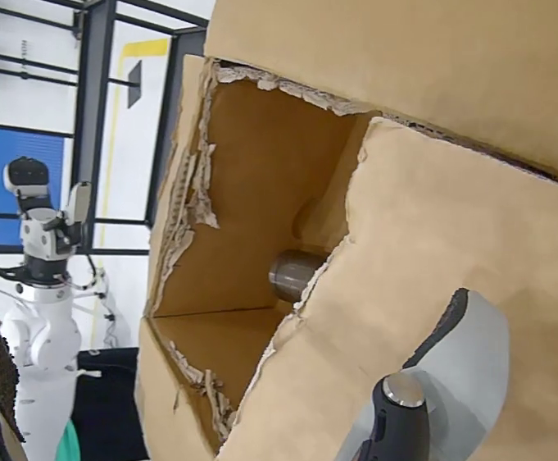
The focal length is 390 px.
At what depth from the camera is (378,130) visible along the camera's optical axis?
0.572 feet

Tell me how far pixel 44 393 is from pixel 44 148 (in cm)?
302.4

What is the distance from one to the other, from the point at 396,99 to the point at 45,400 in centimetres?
53.0

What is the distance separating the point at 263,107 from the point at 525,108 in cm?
19.8

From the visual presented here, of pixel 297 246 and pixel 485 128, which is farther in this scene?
pixel 297 246

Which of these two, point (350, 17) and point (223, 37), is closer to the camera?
point (350, 17)

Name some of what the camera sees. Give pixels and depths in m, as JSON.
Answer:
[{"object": "metal can", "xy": [288, 276], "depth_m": 0.367}]

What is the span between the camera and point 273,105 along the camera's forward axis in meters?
0.304

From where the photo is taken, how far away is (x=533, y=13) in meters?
0.130

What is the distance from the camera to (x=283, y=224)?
36.7 cm

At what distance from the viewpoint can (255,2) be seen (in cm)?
23.4

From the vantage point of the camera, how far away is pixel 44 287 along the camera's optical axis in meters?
0.450

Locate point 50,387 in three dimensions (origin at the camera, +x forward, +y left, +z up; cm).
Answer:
(45.7, 29.9, -20.1)

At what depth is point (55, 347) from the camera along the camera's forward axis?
0.463 m

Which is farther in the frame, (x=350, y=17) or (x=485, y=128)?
(x=350, y=17)

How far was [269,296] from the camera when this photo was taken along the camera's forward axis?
403 mm

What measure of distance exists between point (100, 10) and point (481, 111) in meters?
1.276

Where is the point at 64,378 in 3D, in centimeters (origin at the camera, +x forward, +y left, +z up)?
(47.3, 28.9, -19.4)
